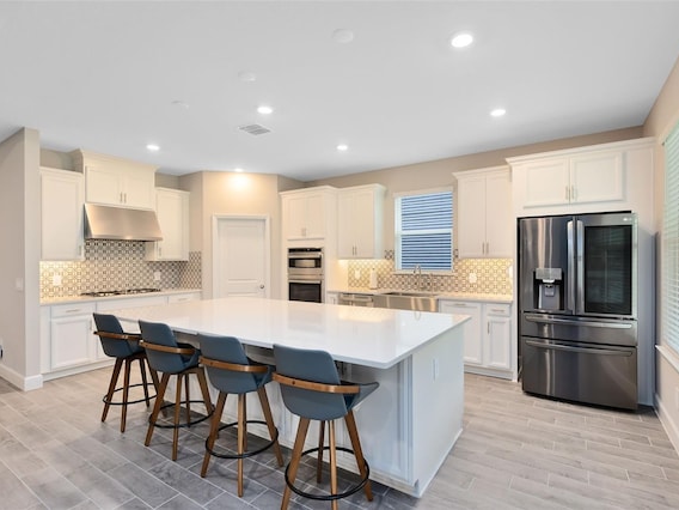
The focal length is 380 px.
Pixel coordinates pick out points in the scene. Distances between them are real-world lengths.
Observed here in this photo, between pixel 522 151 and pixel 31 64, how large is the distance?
15.4ft

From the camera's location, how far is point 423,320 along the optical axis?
108 inches

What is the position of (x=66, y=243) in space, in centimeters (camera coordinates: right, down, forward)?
(-321, -13, 455)

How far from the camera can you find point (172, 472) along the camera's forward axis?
244 cm

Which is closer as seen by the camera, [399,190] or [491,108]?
[491,108]

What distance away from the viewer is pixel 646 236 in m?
3.43

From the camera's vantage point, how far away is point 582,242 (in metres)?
3.49

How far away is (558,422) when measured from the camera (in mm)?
3161

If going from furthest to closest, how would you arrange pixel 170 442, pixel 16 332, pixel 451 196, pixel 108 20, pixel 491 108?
pixel 451 196, pixel 16 332, pixel 491 108, pixel 170 442, pixel 108 20

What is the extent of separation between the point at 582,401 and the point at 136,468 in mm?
3676

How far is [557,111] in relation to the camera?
352cm

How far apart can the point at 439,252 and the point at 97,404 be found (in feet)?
13.9

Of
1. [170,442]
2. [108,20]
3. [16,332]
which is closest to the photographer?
[108,20]

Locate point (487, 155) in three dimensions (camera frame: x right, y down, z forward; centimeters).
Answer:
(185, -125, 480)

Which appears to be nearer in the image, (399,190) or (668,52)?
(668,52)

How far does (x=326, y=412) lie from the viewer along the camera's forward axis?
1864mm

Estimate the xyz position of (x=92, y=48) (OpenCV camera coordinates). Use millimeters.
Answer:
(-1575, -1316, 2466)

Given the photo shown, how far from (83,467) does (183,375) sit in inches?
31.6

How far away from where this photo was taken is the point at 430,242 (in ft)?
17.6

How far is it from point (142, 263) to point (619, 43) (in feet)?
19.6

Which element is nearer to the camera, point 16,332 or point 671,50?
point 671,50

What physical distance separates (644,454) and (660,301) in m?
1.29

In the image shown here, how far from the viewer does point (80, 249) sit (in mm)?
4698
